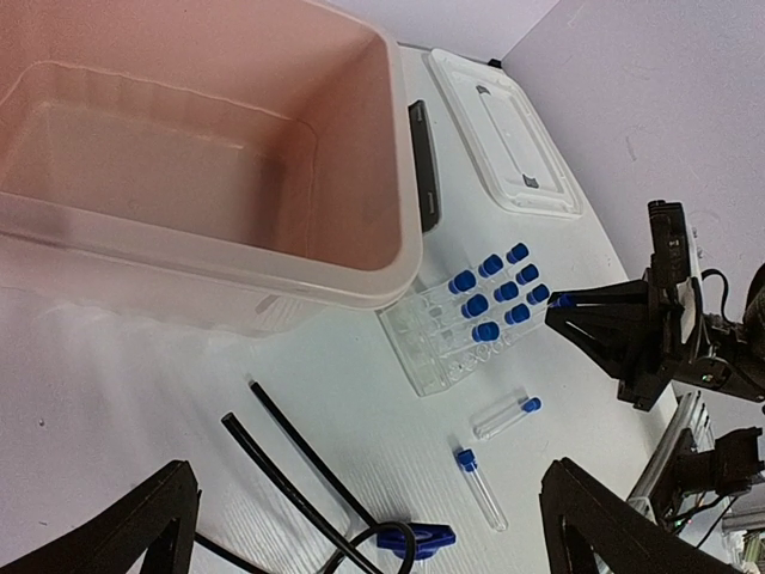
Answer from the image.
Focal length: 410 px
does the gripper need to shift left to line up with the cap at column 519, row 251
No
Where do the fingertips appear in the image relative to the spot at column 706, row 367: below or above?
Below
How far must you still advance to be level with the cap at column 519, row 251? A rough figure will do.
Approx. 23 cm
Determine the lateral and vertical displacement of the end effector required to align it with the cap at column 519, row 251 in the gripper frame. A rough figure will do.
12 cm to the right and 3 cm down
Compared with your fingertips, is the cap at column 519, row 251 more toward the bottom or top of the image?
Top
